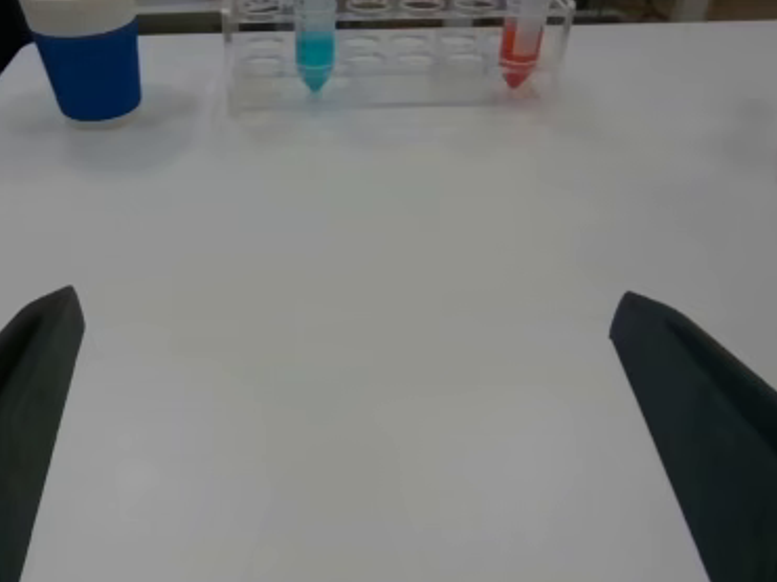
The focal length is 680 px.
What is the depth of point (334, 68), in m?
0.490
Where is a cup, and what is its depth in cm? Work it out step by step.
Location: (103, 91)
Edges: (39, 47), (137, 42)
Span in the image = sqrt((137 - 39)^2 + (47 - 42)^2) = 98 px
Physical span: about 6.3 cm
Distance = focal length * physical span / span in the image = 680 * 6.3 / 98 = 43.7 cm
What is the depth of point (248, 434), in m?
0.282
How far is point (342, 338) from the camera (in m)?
0.322
